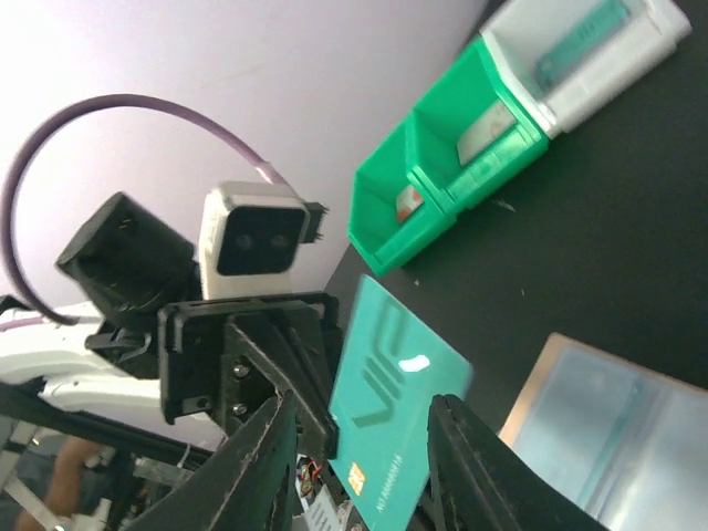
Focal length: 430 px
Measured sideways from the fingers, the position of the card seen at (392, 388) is one centimetre right.
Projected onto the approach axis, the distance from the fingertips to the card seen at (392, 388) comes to four centimetres.
